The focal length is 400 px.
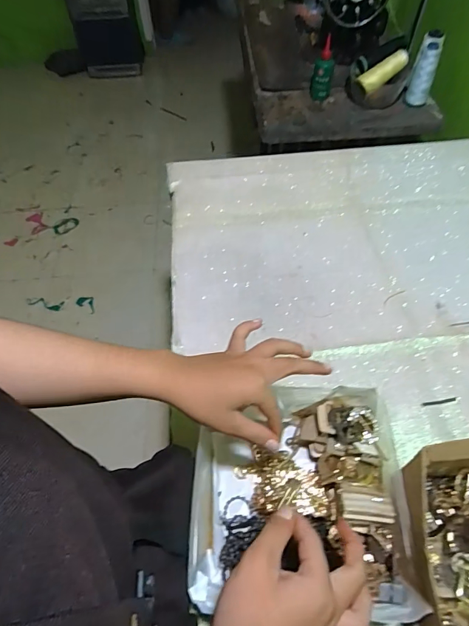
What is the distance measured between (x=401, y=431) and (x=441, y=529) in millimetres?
104

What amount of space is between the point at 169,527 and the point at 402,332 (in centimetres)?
37.6

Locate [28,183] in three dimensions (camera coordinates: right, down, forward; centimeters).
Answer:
(-100.2, -63.2, 195.8)

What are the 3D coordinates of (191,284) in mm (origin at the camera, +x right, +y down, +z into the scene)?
(-64, -42, 601)

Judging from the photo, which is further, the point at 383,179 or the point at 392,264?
the point at 383,179

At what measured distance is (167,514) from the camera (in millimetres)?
361

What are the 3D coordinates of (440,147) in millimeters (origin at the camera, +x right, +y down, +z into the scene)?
(380, -306, 742)

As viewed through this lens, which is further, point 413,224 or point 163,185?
point 163,185

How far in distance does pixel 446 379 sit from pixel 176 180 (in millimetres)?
548

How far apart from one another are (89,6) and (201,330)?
2.38m

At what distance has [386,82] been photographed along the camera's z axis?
807 millimetres

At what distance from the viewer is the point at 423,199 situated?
68.0 cm

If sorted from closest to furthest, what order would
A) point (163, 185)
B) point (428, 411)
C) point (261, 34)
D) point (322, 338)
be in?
point (428, 411)
point (322, 338)
point (261, 34)
point (163, 185)

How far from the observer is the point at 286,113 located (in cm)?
85.1

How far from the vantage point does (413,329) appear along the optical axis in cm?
54.2

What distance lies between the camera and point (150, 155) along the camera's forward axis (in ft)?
6.71

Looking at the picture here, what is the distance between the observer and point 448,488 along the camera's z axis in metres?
0.41

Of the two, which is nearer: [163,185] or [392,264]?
[392,264]

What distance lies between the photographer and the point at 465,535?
0.38m

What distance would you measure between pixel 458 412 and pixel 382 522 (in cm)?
18.3

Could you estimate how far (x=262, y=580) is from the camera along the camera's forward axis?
0.848ft

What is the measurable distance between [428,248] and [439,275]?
5.5cm

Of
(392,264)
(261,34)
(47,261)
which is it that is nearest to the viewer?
(392,264)
